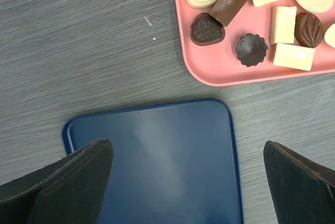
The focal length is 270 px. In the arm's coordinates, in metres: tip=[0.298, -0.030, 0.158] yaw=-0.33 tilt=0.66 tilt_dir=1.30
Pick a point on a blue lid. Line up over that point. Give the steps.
Blue lid: at (154, 180)
Spot straight below the gripper: (194, 100)
Gap right in the picture ≈ -0.045 m
Gap up in the picture ≈ -0.094 m
Picture right, in the arm's axes = (cos(yaw), sin(yaw)) = (cos(-0.33), sin(-0.33)) = (0.946, -0.324)
Picture up, in the arm's axes = (-sin(yaw), cos(yaw)) = (0.324, 0.946)
Move = gap right * picture right + gap up * picture up = -0.045 * (0.946, -0.324) + (-0.094) * (0.324, 0.946) = (-0.073, -0.074) m
New position = tip + move = (0.298, -0.030) + (-0.073, -0.074) = (0.225, -0.104) m
Distance to move = sqrt((-0.073)^2 + (-0.074)^2) = 0.104 m
Lined up to begin with (within 0.02 m)? 0.104 >= 0.02, so no
